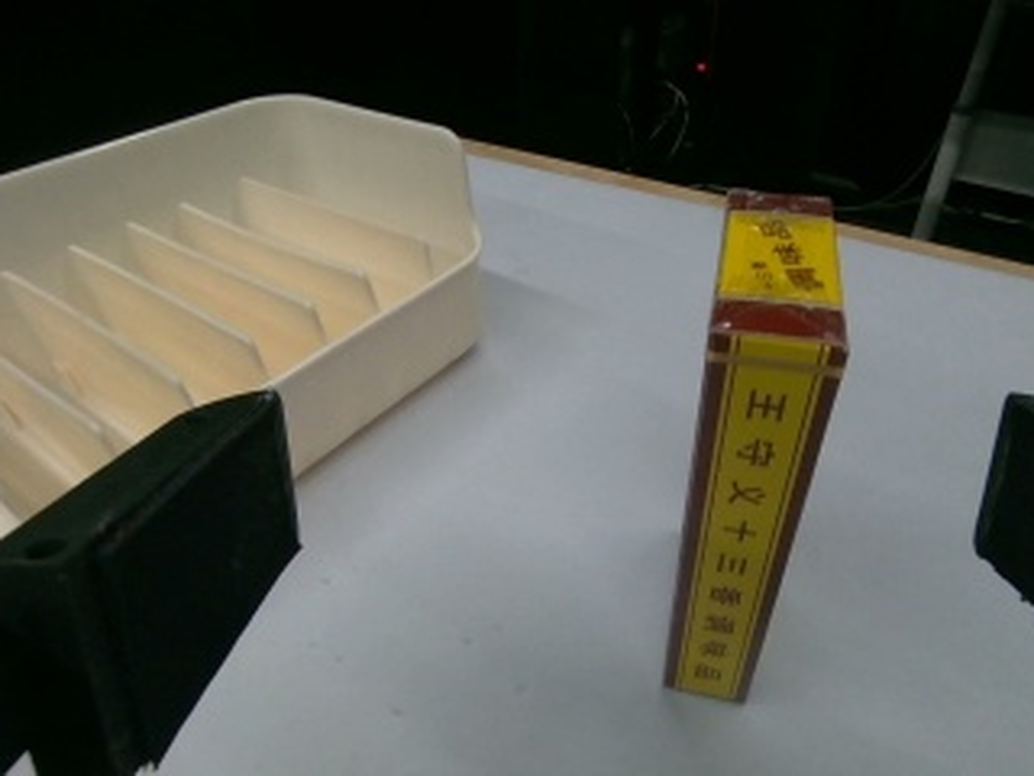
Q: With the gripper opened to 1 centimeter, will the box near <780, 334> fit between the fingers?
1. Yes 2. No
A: 2. No
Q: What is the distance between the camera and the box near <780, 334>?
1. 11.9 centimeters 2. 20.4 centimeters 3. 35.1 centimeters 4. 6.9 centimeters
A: 1. 11.9 centimeters
